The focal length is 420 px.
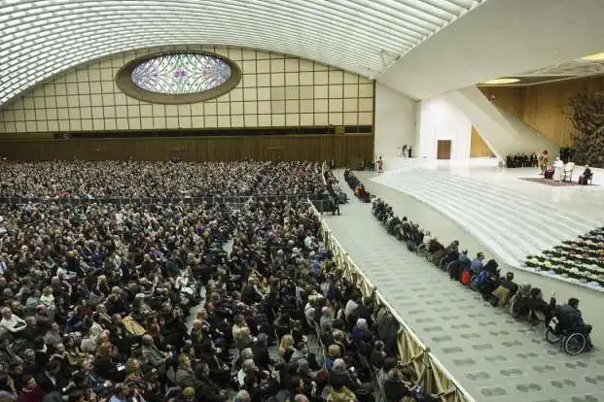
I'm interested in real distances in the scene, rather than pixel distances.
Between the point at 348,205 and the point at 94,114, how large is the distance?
91.7ft

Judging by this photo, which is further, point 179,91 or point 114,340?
point 179,91

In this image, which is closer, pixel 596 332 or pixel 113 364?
pixel 113 364

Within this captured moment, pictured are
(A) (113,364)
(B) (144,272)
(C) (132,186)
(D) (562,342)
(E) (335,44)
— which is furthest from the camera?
(E) (335,44)

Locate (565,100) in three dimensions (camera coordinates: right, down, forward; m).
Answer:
(17.82, -6.84, 29.02)

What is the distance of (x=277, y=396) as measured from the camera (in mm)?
4846

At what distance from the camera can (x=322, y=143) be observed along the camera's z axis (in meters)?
34.9

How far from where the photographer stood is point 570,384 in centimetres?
575

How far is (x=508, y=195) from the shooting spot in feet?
53.3

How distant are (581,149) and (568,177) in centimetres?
676

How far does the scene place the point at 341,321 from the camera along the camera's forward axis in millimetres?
6142

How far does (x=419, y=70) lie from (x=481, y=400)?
65.2 ft

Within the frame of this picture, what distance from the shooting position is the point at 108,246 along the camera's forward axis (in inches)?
421

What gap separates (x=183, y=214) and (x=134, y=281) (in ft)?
20.2

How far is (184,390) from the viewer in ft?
13.8

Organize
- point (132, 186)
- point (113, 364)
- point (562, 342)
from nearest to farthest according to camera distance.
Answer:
point (113, 364)
point (562, 342)
point (132, 186)

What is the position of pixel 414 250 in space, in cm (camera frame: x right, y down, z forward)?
(317, 138, 1198)

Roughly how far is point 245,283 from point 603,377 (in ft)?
18.8

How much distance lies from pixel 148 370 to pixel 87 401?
3.62ft

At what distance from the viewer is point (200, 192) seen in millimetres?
18703

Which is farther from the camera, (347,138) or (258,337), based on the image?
(347,138)

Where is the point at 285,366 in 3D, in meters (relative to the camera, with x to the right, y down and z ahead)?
(-0.20, 1.94, 4.93)

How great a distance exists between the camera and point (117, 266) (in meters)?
8.84
